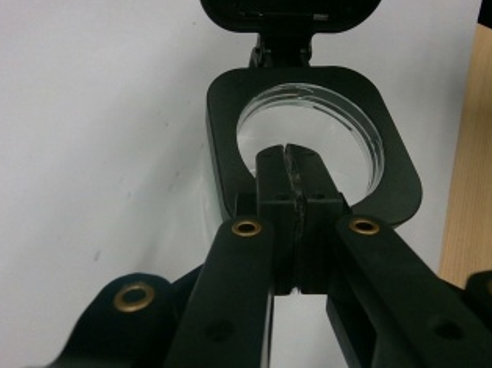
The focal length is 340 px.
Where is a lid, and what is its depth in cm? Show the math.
Position in the image: (284, 13)
Opposite edges: (207, 13), (370, 13)
Apparent span = 370 − 207 = 163 px
Actual span ≈ 6.7 cm
Depth = focal length × actual span ÷ apparent span = 340 × 6.7 ÷ 163 = 14.0 cm
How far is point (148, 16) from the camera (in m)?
0.26
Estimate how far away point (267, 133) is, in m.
0.13
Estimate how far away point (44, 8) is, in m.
0.25
